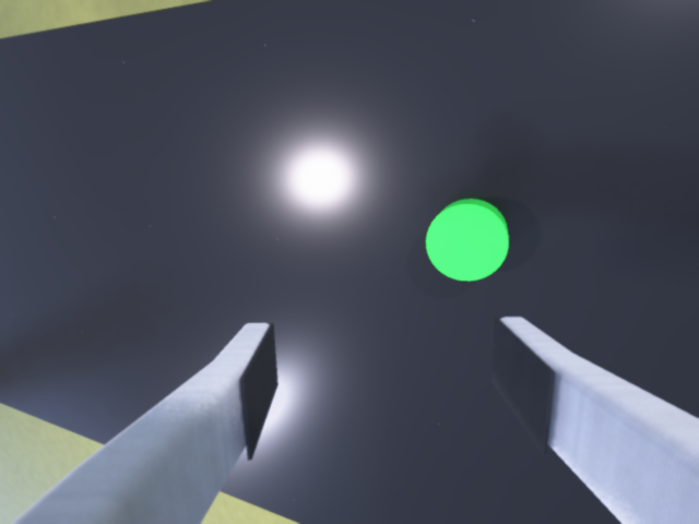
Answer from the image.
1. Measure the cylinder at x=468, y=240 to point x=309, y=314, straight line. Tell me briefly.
Approximately 171 millimeters.
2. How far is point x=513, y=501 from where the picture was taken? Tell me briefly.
Somewhere near 327 millimeters.
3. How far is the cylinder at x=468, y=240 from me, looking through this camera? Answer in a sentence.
It's roughly 250 millimeters from the lens.
